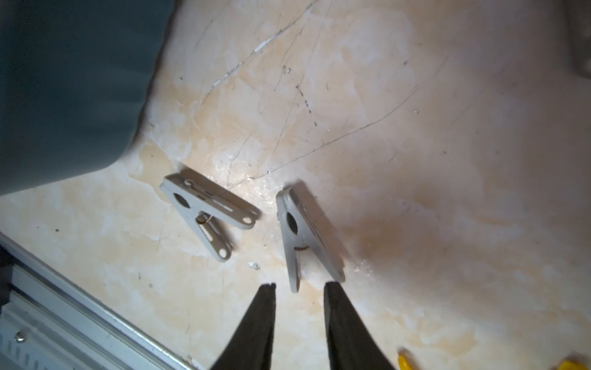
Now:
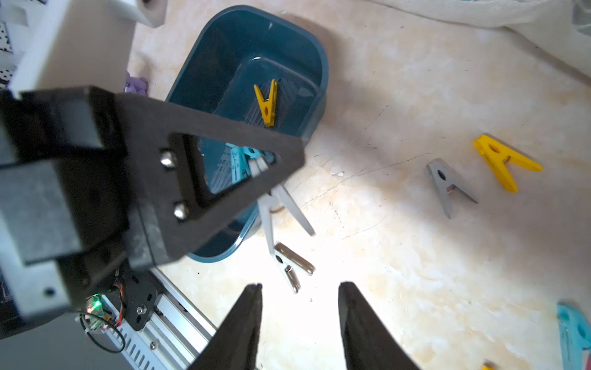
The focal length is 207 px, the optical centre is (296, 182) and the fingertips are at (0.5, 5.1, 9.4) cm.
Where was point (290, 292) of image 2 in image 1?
[214, 255]
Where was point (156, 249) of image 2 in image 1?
out of view
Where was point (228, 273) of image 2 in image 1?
[106, 227]
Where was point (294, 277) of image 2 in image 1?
[222, 231]
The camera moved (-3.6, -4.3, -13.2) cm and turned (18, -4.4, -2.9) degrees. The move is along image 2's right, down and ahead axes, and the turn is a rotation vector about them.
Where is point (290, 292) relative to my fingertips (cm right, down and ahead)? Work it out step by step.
In image 1: (214, 255)
Lens distortion: small
With the camera's turn undone = (214, 255) rotated by (-18, 4.4, 2.9) degrees = (213, 331)
Disparity in x = 213 - 290 = -77 px
Pixels from centre = 213 - 296 = -83 px
Depth = (focal length · move right - pixels from centre · move ahead) / disparity = (207 · (-3.6) - (-83) · (-13.2)) / (-77) = (-745.2 - 1095.6) / (-77) = -1840.8 / (-77) = 23.9 cm
Right of the camera ≈ -0.7 cm
Down from the camera ≈ 11.8 cm
From the fingertips = (right, down, depth) - fingertips = (-0.7, 11.8, 23.9) - (0.5, 5.1, 9.4) = (-1.2, 6.7, 14.5) cm
Between the fingers? no
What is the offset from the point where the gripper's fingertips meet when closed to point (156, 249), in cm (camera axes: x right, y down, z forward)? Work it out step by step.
In image 1: out of view, so can't triangulate
Depth ≈ 8.5 cm
Right of the camera ≈ -5.7 cm
Down from the camera ≈ 2.6 cm
From the fingertips = (right, down, depth) - fingertips = (-5.7, 2.6, 8.5) - (0.5, 5.1, 9.4) = (-6.2, -2.5, -0.9) cm
Between the fingers? no
